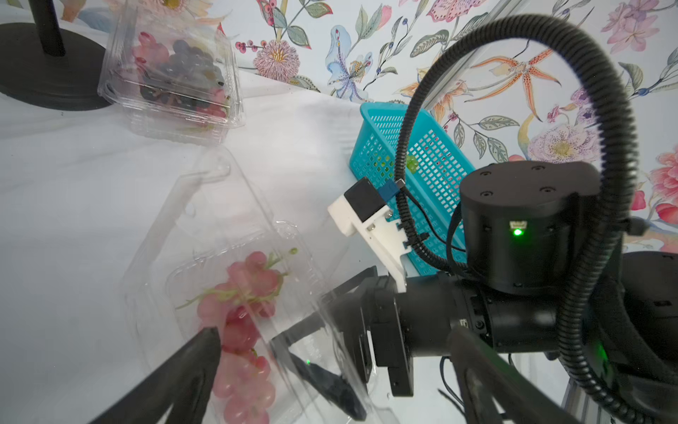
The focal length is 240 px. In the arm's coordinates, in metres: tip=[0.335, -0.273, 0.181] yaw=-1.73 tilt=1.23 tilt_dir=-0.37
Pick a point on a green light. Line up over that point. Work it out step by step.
Green light: pixel (518, 231)
Where the gripper would land: (237, 383)
Gap right in the picture: about 0.079 m
Gap up in the picture: about 0.047 m
Picture right, in the arm's axes = (cos(yaw), sin(yaw)) = (cos(-1.73), sin(-1.73)) = (-0.159, -0.987)
Picture up, in the arm's axes = (-sin(yaw), cos(yaw)) = (0.987, -0.159)
Move = gap right * picture right + gap up * picture up = 0.079 * (-0.159, -0.987) + 0.047 * (0.987, -0.159) = (0.034, -0.085) m
Target = tip + move = (0.335, -0.273) + (0.034, -0.085) = (0.369, -0.358) m
Length of the move = sqrt(0.034^2 + (-0.085)^2) = 0.092 m
Already lined up (within 0.02 m)? 0.092 >= 0.02, so no
